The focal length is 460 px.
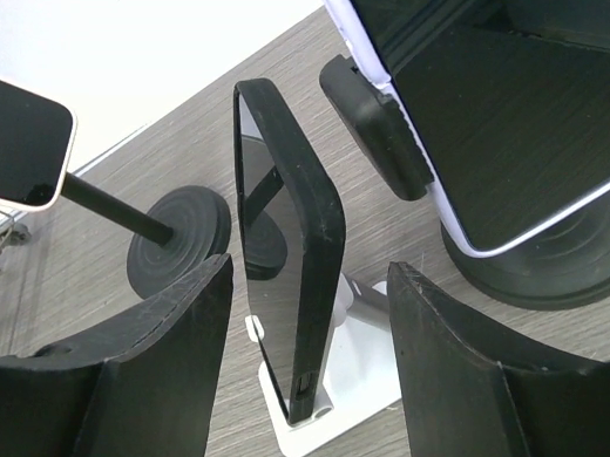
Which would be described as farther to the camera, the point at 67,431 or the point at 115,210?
the point at 115,210

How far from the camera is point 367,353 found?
273 mm

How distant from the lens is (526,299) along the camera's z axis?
23.1cm

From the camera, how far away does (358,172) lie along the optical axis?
0.340 m

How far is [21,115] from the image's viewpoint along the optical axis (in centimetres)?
27.9

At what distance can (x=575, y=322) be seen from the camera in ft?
0.737

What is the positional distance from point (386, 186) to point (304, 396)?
0.562ft

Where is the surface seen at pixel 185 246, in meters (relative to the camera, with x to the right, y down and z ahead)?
(-0.098, 0.015, 0.381)

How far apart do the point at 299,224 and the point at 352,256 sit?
19.7 centimetres

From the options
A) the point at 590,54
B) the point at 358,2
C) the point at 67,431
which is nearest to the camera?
the point at 67,431

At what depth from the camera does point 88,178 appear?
55.9 cm

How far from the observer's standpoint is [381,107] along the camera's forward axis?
0.306ft

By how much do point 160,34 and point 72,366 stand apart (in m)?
0.510

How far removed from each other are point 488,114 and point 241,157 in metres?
0.093

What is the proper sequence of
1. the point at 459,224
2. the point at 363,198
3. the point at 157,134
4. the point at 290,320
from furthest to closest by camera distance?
the point at 157,134 > the point at 363,198 > the point at 290,320 > the point at 459,224

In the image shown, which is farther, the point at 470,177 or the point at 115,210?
the point at 115,210

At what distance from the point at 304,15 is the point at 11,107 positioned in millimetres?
295

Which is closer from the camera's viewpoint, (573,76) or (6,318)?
(573,76)

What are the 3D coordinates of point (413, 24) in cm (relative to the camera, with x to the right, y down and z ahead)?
(2.0, -3.8, 8.4)

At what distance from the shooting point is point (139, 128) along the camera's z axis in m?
0.548

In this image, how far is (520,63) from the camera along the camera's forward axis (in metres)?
0.097

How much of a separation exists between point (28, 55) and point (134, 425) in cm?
53.8

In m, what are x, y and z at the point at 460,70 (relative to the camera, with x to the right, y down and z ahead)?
(0.032, -0.033, 0.094)
